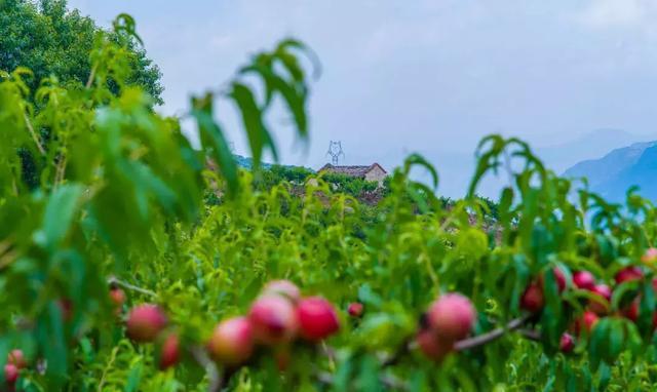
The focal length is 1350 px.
The estimated distance from the red peach at column 232, row 341 to the thin twig at column 490, row 335 is 0.4 metres.
